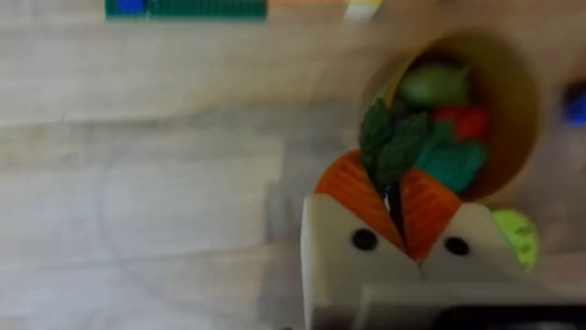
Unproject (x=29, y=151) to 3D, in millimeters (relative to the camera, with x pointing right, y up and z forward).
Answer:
(-278, 18, 356)

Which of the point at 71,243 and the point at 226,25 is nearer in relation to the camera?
the point at 71,243

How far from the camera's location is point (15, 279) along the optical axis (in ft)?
1.111

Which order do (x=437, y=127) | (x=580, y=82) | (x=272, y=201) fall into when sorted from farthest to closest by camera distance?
(x=580, y=82) → (x=272, y=201) → (x=437, y=127)

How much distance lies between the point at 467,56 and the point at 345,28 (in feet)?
0.472

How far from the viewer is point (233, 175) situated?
0.383 m

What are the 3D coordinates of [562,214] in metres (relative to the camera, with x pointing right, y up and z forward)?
(0.356, -0.061, 0.436)

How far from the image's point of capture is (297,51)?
0.404 meters

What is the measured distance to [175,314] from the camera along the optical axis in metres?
0.356

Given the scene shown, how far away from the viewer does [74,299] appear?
34.4 cm

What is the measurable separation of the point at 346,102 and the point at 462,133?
13.4 cm

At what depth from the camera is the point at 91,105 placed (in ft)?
1.210

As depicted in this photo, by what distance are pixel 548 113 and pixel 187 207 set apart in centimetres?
47.6

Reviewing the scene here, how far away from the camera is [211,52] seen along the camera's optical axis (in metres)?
0.391

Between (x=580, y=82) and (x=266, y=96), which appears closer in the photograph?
(x=266, y=96)

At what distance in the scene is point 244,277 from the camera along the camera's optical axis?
37.1cm

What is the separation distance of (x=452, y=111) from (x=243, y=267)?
28.3cm

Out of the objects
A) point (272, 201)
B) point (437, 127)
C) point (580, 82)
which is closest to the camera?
point (437, 127)

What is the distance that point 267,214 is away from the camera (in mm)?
384

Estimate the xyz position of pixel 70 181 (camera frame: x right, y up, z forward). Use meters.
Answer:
(-0.237, -0.015, 0.358)

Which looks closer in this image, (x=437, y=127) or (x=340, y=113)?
(x=437, y=127)

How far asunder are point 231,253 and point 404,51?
12.76 inches

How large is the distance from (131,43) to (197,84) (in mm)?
86
